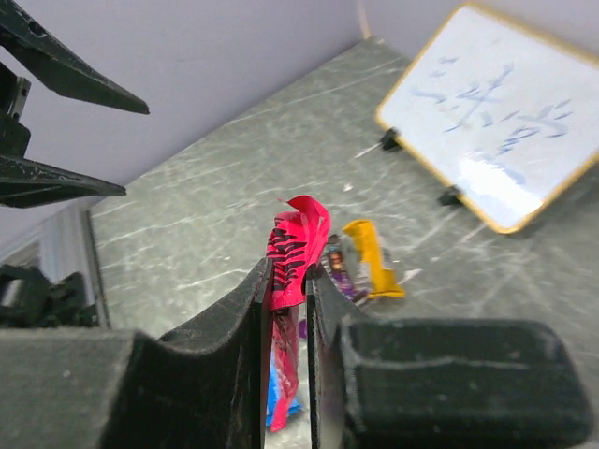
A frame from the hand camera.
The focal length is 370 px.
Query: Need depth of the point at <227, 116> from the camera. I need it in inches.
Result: About 31.7in from the camera.
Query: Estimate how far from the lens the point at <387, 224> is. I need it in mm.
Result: The camera is 533mm from the point at <387, 224>.
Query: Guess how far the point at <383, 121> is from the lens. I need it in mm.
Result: Looks like 606mm.
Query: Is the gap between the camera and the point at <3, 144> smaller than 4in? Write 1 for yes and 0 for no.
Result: 0
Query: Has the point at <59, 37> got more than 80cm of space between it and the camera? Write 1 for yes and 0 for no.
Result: 0
